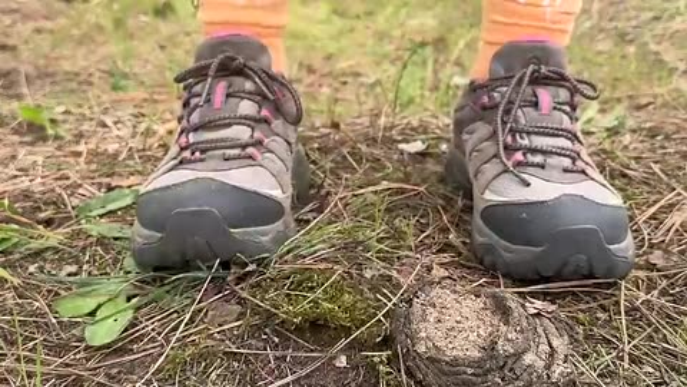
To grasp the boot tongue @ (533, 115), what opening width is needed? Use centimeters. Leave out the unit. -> 5.7
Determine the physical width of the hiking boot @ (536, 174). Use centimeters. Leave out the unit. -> 9.9
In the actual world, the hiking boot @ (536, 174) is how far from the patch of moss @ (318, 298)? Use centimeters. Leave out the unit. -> 18.1
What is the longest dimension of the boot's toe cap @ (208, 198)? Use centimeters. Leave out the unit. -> 10.0
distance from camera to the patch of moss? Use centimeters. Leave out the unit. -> 99.2
